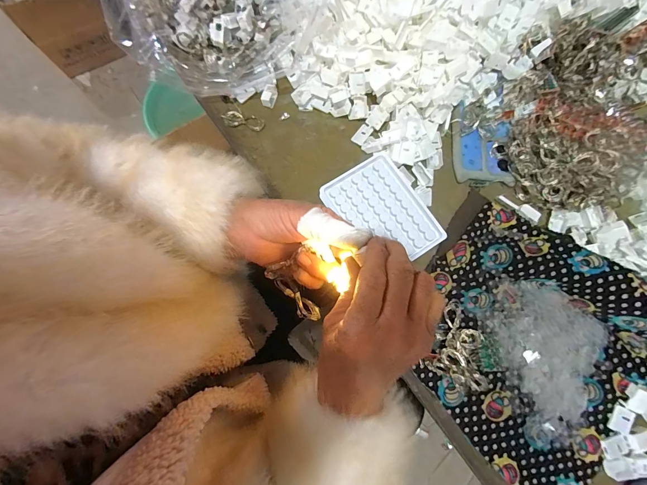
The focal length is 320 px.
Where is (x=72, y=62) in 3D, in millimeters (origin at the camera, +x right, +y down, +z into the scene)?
(-920, -659, 1158)

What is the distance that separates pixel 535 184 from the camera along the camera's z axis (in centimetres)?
40.1

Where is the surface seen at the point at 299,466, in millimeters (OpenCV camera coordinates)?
(-18, 172, 243)

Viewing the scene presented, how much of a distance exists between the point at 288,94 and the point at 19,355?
0.402 meters

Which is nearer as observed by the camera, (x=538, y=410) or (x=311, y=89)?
(x=538, y=410)

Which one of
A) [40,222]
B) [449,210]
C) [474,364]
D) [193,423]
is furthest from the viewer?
[449,210]

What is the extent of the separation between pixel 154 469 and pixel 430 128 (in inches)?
17.49

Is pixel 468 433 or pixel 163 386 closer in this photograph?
pixel 163 386

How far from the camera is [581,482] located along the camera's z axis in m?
0.332

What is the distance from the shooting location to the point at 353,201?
377mm

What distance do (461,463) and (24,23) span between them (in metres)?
1.934

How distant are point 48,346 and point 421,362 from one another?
12.77 inches

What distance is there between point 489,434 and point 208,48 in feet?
1.884

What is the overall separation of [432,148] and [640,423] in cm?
38.8

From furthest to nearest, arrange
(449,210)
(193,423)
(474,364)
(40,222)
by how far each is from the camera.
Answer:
(449,210), (474,364), (193,423), (40,222)

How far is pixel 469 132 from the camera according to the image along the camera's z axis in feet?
1.353

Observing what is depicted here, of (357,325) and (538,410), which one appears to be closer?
(357,325)

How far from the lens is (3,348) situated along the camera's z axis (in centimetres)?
13.8

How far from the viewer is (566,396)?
1.135 feet

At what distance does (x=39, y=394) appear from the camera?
0.482ft

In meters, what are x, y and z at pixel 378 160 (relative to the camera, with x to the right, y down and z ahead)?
(0.068, -0.102, 0.391)

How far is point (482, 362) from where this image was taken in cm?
33.4

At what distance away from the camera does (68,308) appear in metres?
0.167
